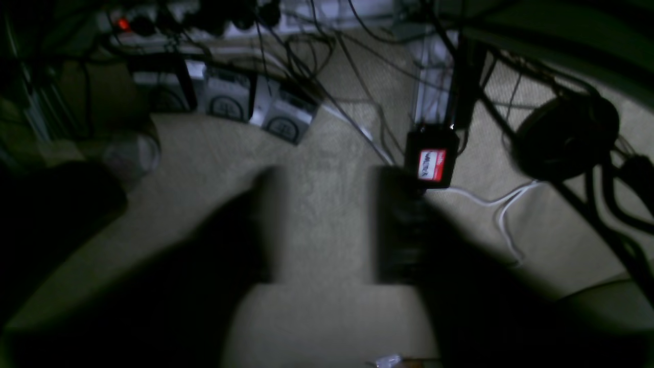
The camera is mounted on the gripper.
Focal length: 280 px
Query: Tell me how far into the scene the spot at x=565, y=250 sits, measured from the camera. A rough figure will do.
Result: 85 cm
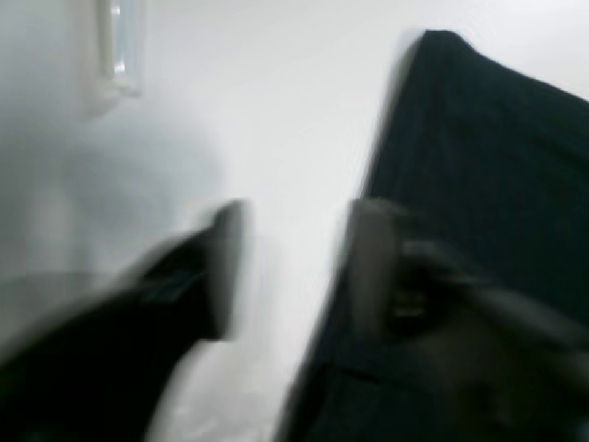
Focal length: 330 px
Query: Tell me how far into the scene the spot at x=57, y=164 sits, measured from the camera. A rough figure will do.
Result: 18 cm
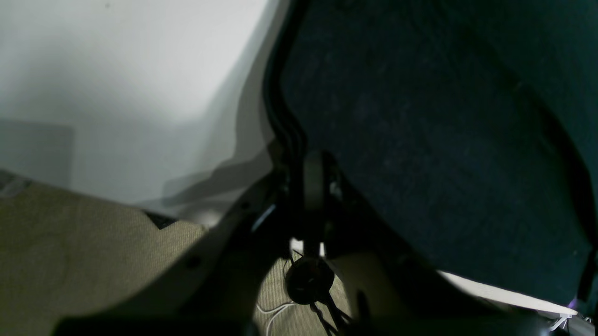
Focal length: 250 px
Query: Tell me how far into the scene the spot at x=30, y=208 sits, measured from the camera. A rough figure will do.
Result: 66 cm
